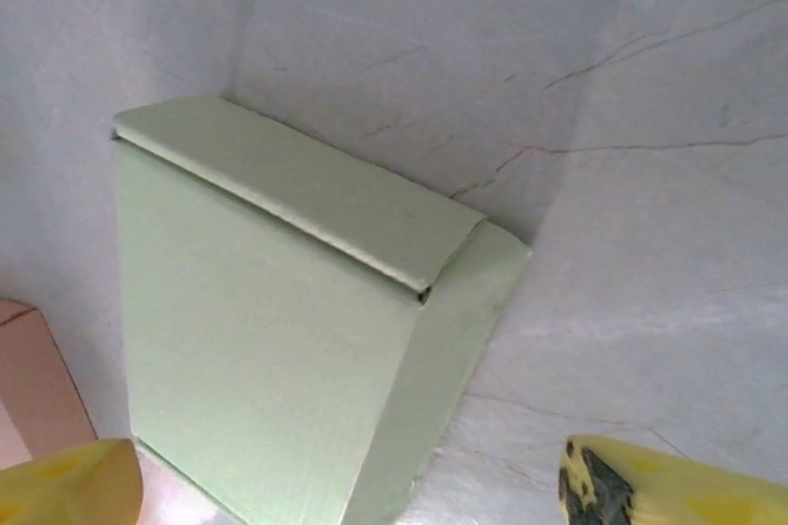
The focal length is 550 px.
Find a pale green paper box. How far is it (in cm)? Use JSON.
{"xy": [313, 300], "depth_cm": 13.5}
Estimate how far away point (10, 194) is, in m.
0.290
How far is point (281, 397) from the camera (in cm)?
16.0
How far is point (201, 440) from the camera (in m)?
0.200
